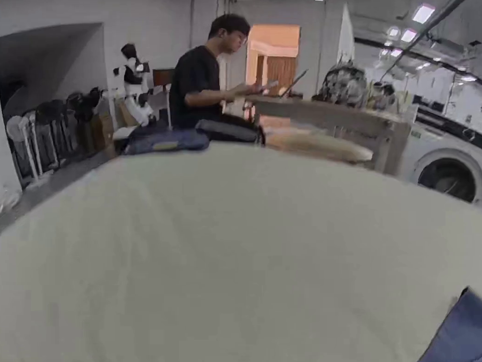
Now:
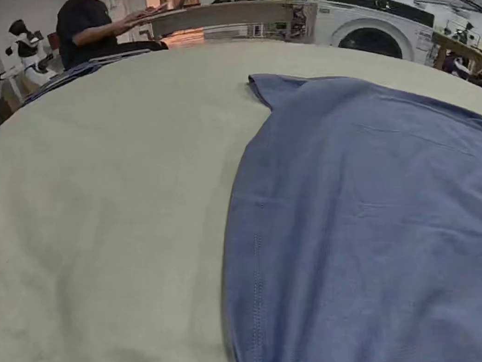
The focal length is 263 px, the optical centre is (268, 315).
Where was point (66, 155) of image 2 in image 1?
[200, 315]
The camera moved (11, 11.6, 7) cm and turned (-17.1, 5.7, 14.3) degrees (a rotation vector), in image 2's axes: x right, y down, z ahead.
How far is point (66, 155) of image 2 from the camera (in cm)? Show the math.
Same point in image 1: (200, 315)
Lens distortion: too large to triangulate
Depth: about 19.8 cm
